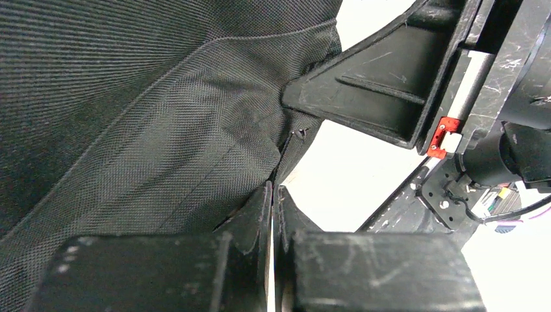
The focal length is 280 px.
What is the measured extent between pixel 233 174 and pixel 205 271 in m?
0.112

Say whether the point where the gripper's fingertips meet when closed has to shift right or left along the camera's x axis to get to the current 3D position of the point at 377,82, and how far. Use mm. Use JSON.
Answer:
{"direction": "right", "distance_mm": 56}

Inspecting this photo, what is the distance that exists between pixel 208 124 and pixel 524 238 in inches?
18.54

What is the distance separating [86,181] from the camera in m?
0.114

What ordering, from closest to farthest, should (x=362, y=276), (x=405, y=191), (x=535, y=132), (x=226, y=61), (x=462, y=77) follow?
(x=362, y=276), (x=462, y=77), (x=226, y=61), (x=535, y=132), (x=405, y=191)

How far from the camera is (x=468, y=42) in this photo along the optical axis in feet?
0.392

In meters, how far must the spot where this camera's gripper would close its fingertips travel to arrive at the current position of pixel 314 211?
0.183

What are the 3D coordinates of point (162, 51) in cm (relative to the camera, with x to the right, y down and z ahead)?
(-4.7, -4.4, 11.7)

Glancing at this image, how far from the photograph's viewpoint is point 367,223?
0.336 meters

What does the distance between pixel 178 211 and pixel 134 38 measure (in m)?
0.077

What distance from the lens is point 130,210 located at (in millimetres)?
124

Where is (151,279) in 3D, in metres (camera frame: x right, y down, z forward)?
(-0.014, 0.014, 0.031)

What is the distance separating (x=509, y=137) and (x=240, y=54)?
0.322 meters

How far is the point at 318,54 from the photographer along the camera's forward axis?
0.161 m

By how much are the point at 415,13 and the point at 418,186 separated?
0.920 ft

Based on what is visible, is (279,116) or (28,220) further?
(279,116)

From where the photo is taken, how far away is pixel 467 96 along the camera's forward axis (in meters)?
0.121

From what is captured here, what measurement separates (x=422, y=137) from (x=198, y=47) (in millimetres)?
116

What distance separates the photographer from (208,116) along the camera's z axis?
14.1cm

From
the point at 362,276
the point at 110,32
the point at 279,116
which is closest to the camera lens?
the point at 362,276

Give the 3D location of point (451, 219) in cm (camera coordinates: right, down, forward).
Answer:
(22.8, 8.1, 35.9)

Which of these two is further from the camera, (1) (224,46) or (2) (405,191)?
(2) (405,191)

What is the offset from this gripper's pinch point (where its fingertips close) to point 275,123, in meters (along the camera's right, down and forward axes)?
(0.003, -0.039, 0.022)

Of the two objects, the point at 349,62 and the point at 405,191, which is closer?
the point at 349,62

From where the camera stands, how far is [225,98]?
147 mm

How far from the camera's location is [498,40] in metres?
0.115

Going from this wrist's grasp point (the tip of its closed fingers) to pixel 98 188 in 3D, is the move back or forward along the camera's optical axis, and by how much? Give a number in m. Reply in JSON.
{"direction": "back", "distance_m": 0.032}
